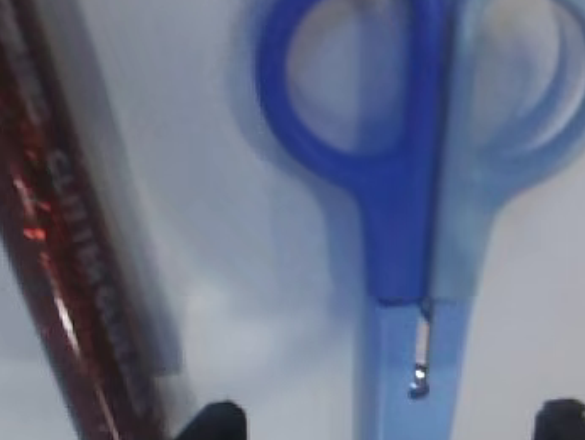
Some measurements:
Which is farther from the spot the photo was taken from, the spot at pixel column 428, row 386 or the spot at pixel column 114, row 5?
The spot at pixel column 428, row 386
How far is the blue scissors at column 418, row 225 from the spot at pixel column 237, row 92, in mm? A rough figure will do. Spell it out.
Thirty-five millimetres
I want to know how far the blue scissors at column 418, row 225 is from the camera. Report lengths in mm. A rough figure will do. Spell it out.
One hundred thirty-three millimetres
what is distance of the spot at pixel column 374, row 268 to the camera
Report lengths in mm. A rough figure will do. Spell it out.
One hundred thirty-six millimetres
